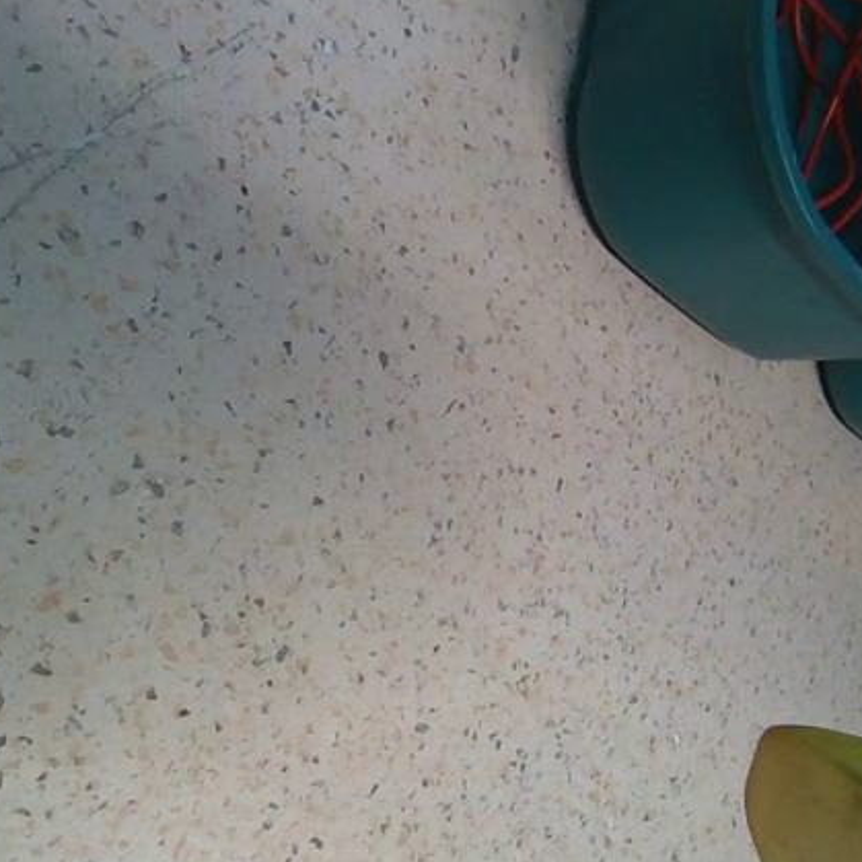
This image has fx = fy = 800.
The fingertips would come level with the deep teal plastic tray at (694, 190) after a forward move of 152 mm.
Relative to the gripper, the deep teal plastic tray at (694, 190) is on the right.
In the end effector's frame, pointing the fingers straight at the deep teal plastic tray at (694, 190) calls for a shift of 89 mm right and 44 mm up.
